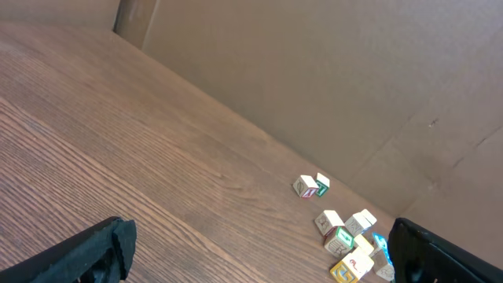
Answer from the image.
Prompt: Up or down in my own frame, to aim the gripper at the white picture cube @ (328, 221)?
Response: down

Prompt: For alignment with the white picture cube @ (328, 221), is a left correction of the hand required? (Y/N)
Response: N

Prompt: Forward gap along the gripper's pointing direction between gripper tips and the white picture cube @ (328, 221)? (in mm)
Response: 243mm

